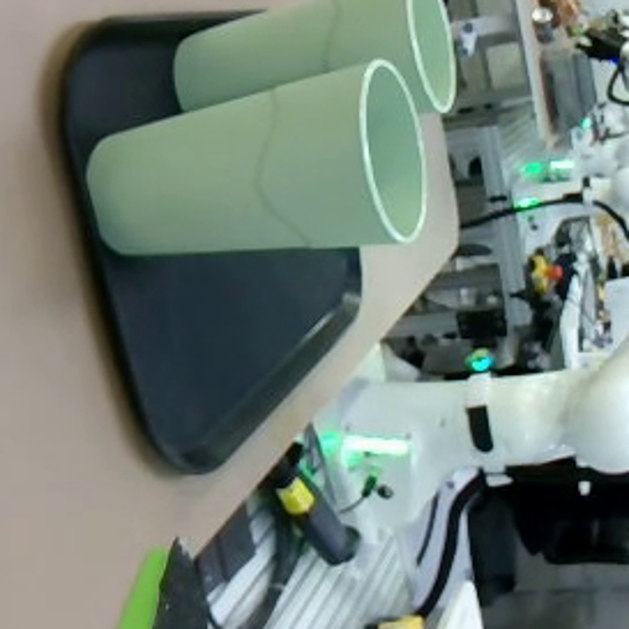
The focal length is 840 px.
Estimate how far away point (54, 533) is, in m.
0.359
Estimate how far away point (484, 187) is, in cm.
239.7
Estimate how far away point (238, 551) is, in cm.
75.2
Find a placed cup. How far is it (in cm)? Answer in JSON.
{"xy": [390, 17], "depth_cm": 43.6}
